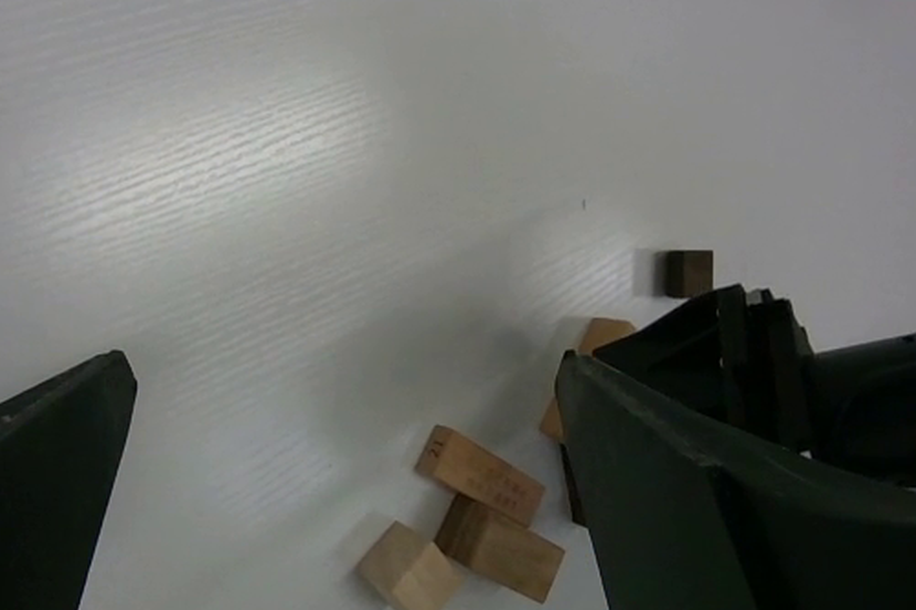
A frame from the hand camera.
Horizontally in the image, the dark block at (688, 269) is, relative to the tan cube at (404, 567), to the right.
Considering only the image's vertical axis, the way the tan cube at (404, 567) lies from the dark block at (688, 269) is down.
